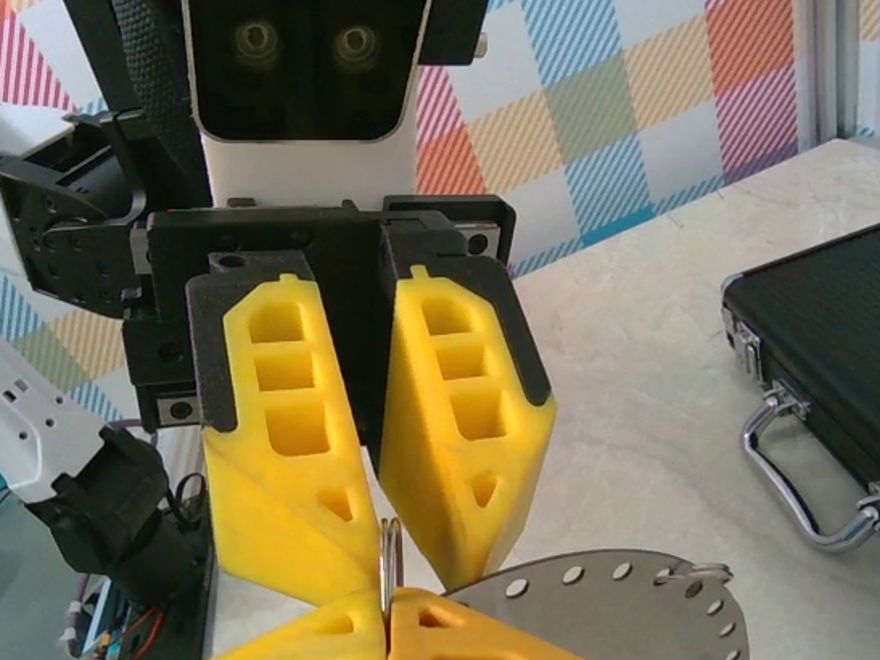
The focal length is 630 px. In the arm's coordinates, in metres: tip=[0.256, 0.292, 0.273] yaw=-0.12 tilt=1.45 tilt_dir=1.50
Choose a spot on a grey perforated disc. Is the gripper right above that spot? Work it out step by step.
Grey perforated disc: pixel (626, 604)
Where the gripper would land: below the image
Offset right in the image ≈ 0.035 m
Offset up in the image ≈ 0.011 m
Image right, in the arm's axes = (cos(yaw), sin(yaw)) = (cos(-0.12), sin(-0.12)) = (0.993, -0.120)
Image up, in the arm's axes = (-sin(yaw), cos(yaw)) = (0.120, 0.993)
Move = offset right × image right + offset up × image up = 0.035 × (0.993, -0.120) + 0.011 × (0.120, 0.993) = (0.036, 0.007) m
Goal = tip + move = (0.256, 0.292) + (0.036, 0.007) = (0.292, 0.299) m
Length of the move = √(0.036² + 0.007²) = 0.037 m
Lined up (within 0.02 m)? 0.037 ≥ 0.02, so no
